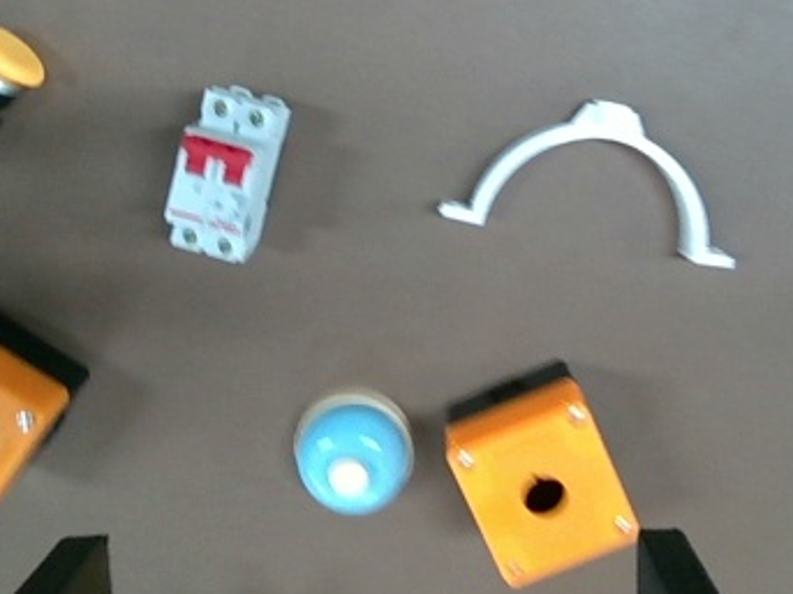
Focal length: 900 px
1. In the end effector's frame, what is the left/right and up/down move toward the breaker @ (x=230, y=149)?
7.8 cm left, 6.5 cm up.
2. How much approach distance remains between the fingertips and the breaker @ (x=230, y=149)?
~24.9 cm.
